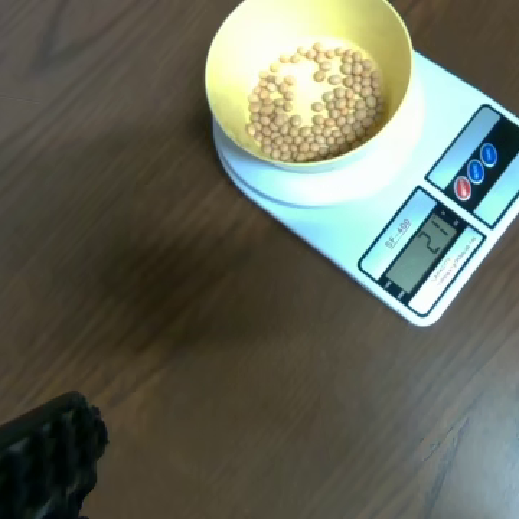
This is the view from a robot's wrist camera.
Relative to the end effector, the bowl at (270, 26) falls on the left.
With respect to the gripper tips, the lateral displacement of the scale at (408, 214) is 0.06m right.
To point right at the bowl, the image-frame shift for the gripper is up.
